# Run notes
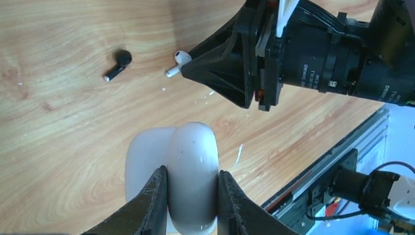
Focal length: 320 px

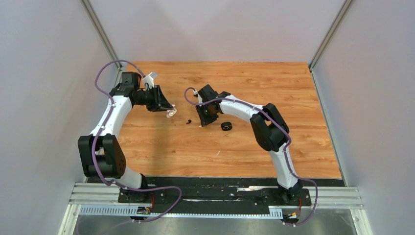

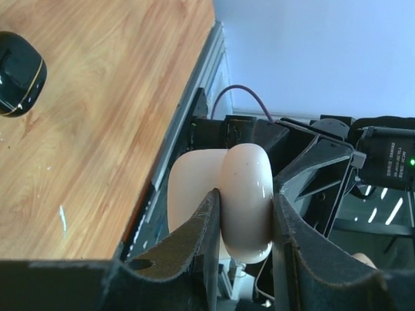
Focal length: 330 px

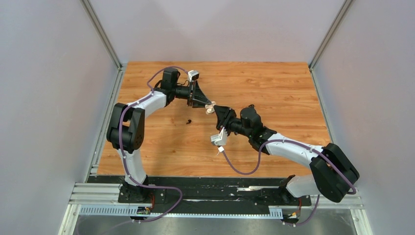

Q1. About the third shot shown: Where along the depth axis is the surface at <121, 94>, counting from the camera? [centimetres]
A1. 40.4

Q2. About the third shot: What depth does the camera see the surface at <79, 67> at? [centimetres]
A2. 32.9

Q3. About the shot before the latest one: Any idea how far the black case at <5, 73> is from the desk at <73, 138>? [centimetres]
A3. 10.9

